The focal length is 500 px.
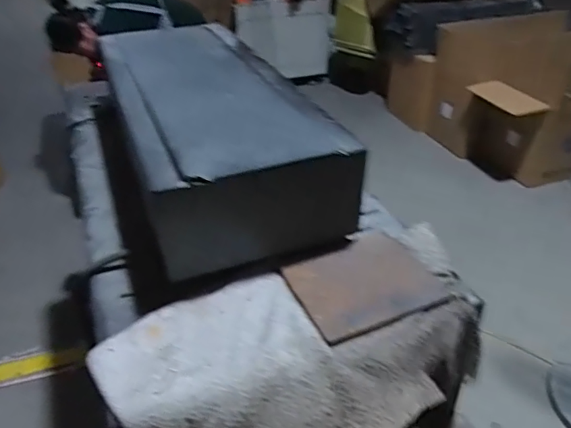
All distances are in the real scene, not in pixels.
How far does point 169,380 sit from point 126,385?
5.3cm

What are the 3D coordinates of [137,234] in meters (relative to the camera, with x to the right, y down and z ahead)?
(-0.240, 0.032, 0.801)

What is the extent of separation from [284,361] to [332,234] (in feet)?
0.847

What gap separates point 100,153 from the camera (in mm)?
1140

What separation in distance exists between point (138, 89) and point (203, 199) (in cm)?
36.8

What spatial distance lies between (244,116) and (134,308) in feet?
1.172

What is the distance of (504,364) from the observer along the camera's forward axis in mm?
1823

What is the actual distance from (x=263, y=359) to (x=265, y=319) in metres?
0.067

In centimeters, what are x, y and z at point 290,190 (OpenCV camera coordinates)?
(0.7, -3.6, 77.0)

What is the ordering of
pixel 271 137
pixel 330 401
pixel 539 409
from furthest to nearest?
pixel 539 409 → pixel 271 137 → pixel 330 401

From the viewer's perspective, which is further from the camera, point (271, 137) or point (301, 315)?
point (271, 137)

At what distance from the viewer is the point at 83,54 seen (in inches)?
95.58

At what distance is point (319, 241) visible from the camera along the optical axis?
827mm

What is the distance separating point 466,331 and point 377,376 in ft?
0.476

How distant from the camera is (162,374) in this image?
62.6 centimetres

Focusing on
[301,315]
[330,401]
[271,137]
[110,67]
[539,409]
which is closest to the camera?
[330,401]

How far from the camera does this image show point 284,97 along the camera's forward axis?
0.899 meters

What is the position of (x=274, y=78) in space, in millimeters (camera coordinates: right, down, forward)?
(-22, -270, 987)

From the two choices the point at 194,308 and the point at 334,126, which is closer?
the point at 194,308

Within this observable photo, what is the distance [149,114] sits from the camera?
2.778 ft

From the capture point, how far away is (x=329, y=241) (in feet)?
2.733

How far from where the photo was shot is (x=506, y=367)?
181.3 centimetres

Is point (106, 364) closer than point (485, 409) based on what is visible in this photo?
Yes
